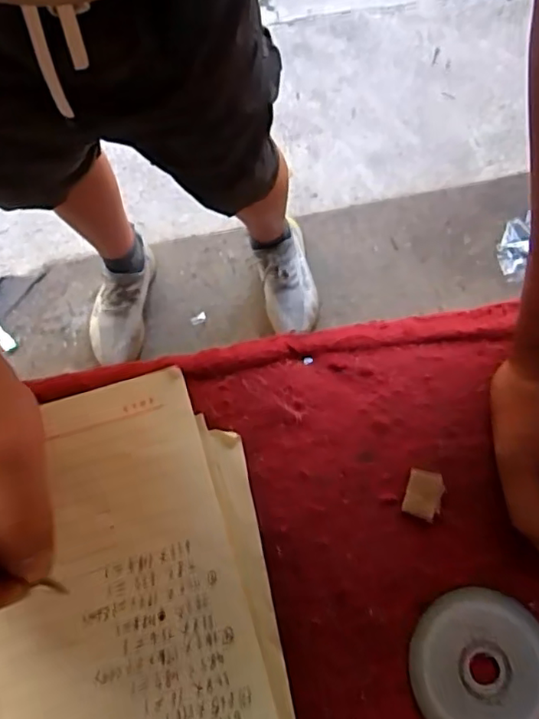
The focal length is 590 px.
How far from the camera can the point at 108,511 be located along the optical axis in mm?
330

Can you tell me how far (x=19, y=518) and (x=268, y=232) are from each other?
3.104ft

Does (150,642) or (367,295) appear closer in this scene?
(150,642)

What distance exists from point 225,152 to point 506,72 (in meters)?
1.153

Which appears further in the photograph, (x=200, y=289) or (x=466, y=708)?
(x=200, y=289)

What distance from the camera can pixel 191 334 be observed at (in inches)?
49.01

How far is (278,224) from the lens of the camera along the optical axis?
1106mm

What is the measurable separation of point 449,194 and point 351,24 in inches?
22.03

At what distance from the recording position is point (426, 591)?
0.321m

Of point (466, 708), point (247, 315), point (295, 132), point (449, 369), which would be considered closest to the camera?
point (466, 708)

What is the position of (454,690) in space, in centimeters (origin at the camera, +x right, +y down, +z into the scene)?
(9.6, 17.3, 30.8)

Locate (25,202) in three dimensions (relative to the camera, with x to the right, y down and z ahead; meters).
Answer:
(-0.344, -0.221, 0.825)

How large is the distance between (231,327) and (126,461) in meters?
0.930

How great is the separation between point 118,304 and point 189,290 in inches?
7.06

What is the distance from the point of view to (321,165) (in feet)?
4.562

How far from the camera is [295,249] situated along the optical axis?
1236 mm

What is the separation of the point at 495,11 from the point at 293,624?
1.731 metres

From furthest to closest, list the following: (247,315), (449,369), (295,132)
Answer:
(295,132) → (247,315) → (449,369)

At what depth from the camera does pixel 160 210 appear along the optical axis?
1332 mm

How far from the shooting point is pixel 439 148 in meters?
1.400

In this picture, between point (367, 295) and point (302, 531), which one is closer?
point (302, 531)

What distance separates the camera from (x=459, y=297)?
1.298 metres

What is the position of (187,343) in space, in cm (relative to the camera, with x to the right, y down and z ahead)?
(-17.3, -3.4, 123.5)
